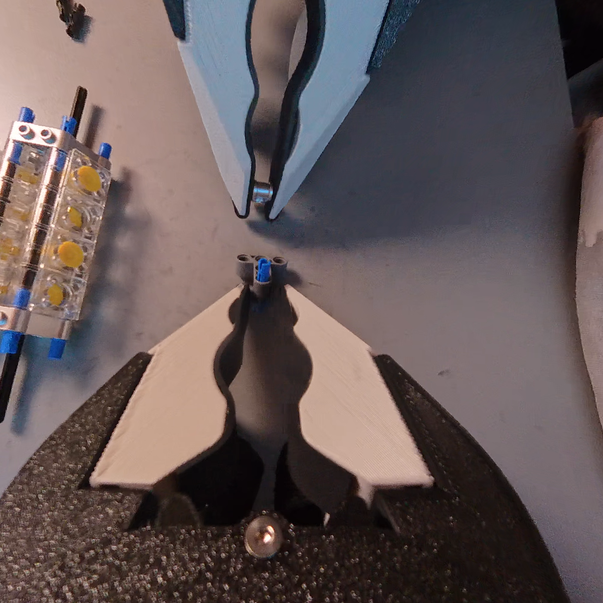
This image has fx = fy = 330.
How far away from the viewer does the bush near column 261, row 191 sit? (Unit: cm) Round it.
About 15 cm.
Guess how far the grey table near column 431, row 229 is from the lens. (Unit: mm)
Estimated at 181 mm.
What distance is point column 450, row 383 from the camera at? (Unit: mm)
Estimated at 164 mm.
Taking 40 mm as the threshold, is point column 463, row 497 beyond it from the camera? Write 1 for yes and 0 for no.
1
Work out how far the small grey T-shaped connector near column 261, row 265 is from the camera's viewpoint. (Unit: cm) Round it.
Approximately 13 cm.
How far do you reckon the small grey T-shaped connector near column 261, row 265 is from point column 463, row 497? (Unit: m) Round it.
It's about 0.10 m.
